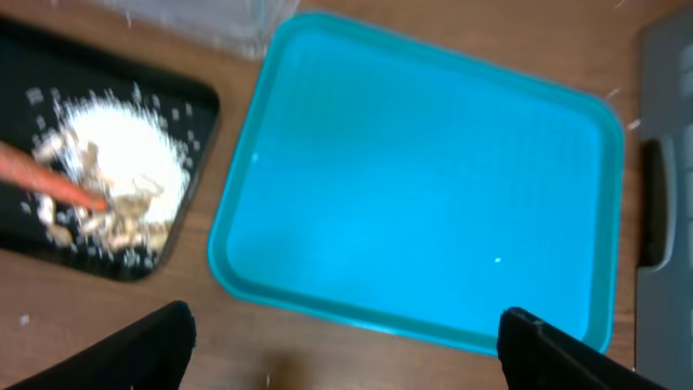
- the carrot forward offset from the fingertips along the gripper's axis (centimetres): 19.7
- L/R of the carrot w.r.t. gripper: left
